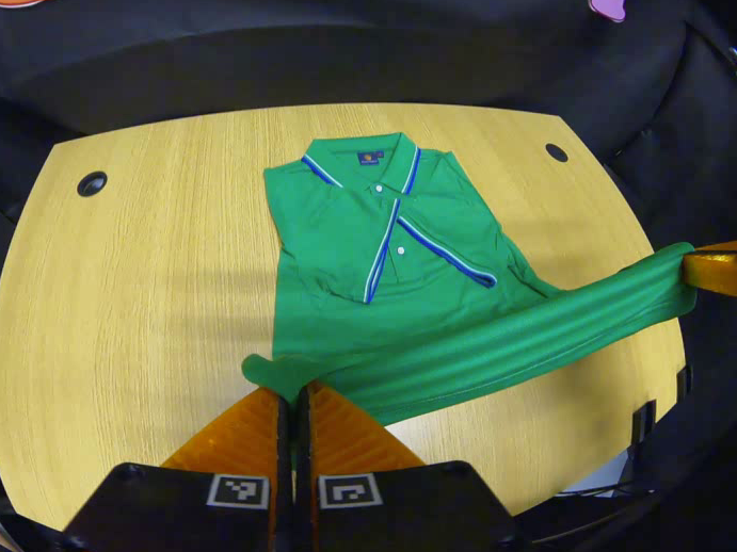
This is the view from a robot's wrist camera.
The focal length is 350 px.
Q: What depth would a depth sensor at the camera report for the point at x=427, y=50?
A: 326 mm.
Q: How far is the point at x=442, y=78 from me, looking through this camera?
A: 378 mm.
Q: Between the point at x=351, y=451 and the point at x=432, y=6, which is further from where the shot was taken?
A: The point at x=432, y=6.
